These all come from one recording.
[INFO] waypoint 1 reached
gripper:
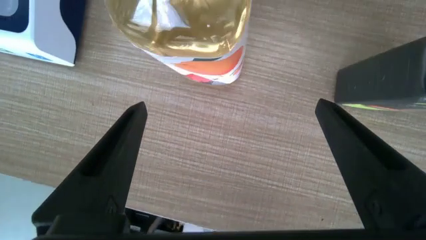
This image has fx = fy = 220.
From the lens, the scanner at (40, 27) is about 187 millimetres away.
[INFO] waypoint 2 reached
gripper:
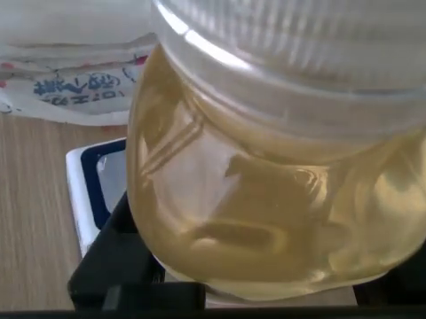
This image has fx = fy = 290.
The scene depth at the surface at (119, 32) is 435 millimetres.
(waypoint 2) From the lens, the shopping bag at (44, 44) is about 398 millimetres away.
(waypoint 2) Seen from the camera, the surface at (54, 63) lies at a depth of 394 millimetres.
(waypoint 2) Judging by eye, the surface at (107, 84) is 400 millimetres from the camera.
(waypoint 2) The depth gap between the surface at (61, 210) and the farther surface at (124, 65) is 125 millimetres.
